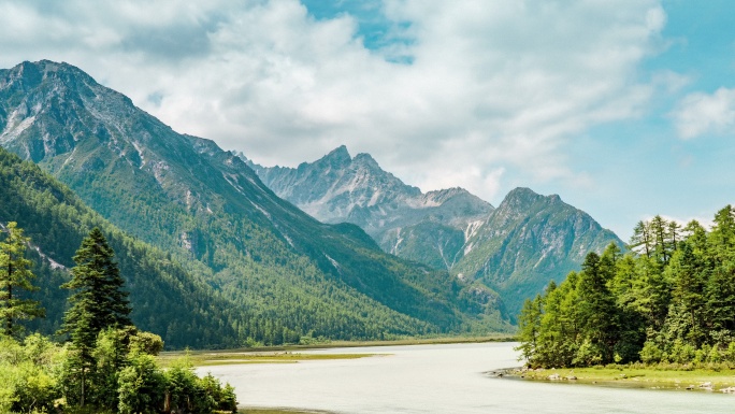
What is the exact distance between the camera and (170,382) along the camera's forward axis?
56.3 metres

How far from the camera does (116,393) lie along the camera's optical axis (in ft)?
178

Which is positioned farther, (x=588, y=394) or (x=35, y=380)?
(x=588, y=394)

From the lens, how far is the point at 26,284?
6047 cm

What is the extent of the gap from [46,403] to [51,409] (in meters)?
0.62

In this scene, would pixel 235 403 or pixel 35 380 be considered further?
pixel 235 403

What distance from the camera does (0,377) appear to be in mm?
47062

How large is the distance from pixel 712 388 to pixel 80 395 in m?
75.0

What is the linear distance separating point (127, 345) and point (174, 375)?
7570 mm

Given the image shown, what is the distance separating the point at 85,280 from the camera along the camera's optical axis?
62.1 m

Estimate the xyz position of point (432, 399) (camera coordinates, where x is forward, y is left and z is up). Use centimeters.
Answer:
(7606, -844, -2498)

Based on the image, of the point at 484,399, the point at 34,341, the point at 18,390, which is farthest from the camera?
the point at 484,399

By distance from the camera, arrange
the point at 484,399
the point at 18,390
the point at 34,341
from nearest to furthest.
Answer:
the point at 18,390 → the point at 34,341 → the point at 484,399

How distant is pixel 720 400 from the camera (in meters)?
65.6

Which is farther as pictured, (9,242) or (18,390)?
(9,242)

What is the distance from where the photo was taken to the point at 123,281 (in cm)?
6438

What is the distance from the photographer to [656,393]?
74.5 meters

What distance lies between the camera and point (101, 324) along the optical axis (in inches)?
2429

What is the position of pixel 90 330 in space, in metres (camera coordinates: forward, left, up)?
(57.75, 27.28, -12.18)

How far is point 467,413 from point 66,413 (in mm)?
38503

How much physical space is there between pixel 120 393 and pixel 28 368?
8.00 m

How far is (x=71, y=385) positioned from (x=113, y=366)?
3.86 meters

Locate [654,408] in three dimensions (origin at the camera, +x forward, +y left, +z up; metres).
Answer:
(61.12, -30.00, -20.97)
